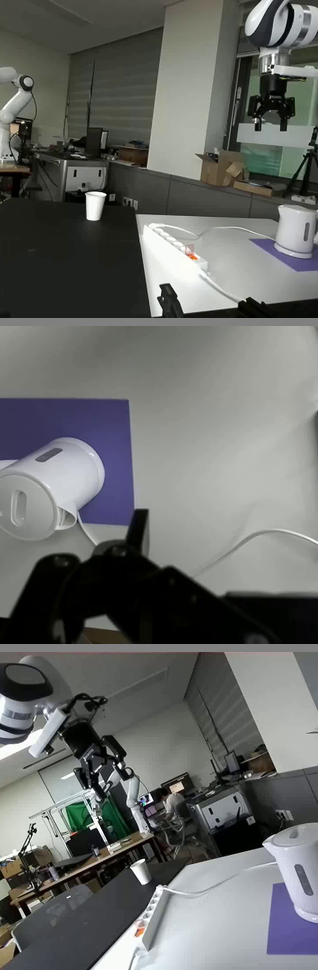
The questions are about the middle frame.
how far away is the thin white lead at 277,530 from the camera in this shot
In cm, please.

64.0 centimeters

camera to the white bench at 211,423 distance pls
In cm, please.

58.6 centimeters

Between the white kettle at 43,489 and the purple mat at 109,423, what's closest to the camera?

the white kettle

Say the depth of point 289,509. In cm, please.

61.9 centimeters

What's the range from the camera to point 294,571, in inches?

26.4 inches

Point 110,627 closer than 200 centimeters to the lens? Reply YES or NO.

YES

